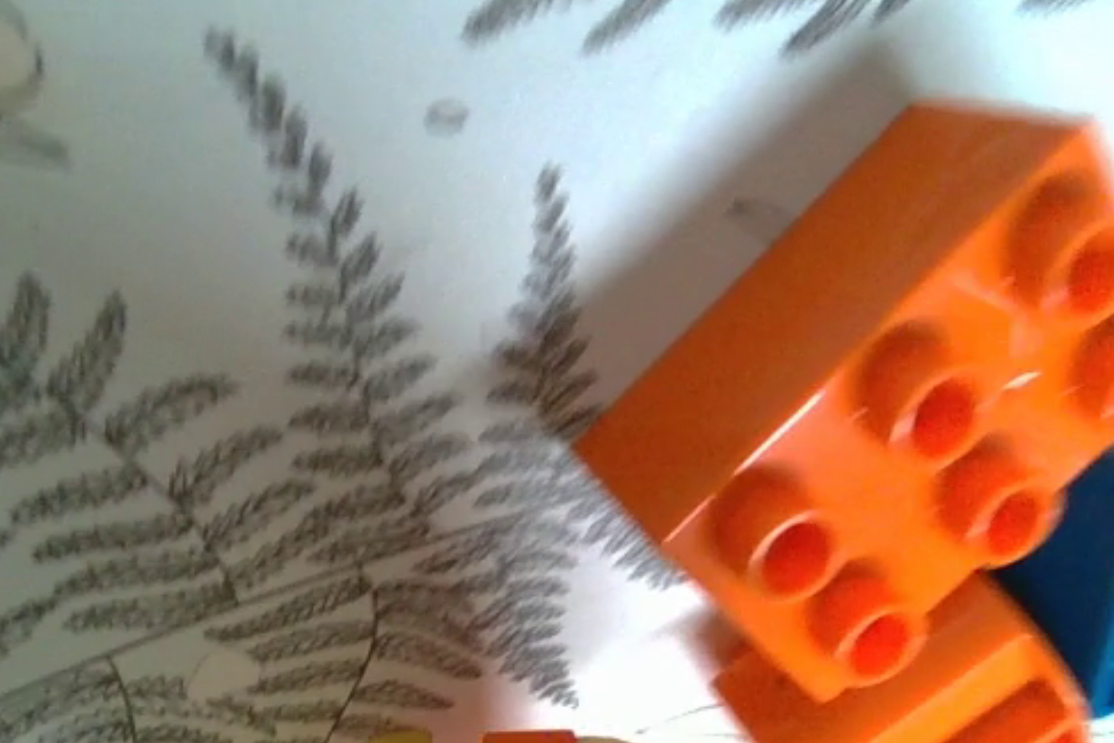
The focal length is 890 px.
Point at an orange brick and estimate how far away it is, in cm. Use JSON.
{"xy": [868, 428], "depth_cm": 7.4}
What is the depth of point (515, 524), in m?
0.092
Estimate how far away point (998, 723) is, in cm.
9.8
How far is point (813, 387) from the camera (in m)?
0.072
